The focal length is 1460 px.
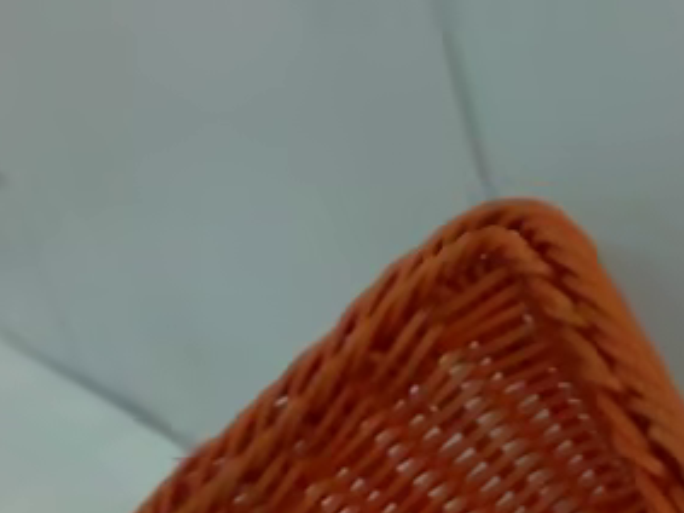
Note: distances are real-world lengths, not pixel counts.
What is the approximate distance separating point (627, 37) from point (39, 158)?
39.2 centimetres

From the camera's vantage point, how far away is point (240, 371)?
60.5 cm

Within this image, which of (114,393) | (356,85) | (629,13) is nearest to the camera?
(629,13)

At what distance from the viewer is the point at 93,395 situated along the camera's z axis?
2.561 feet

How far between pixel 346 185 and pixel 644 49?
0.501ft

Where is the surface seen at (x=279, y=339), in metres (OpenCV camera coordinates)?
(-0.024, 0.032, 0.556)

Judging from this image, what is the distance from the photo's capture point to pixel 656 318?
362mm

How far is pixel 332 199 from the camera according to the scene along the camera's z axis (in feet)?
1.53

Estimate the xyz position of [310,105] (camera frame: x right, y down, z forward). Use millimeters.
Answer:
(-9, -46, 445)

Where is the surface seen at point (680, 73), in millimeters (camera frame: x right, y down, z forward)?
(73, -39, 311)

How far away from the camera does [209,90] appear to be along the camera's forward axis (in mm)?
494

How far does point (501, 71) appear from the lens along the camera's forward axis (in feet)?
1.18

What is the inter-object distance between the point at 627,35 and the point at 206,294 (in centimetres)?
30.2

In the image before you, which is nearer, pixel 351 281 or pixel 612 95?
pixel 612 95

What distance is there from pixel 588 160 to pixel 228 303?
25.2 centimetres

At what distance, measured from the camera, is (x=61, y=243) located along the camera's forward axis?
0.70 meters

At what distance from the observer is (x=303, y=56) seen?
43.4 cm

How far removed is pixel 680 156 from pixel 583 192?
0.129 ft

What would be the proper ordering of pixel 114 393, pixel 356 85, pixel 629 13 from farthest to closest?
pixel 114 393
pixel 356 85
pixel 629 13

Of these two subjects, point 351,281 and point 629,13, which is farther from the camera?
point 351,281

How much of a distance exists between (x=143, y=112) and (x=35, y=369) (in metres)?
0.32

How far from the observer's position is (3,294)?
81.6 centimetres

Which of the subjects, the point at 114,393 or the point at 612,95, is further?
the point at 114,393
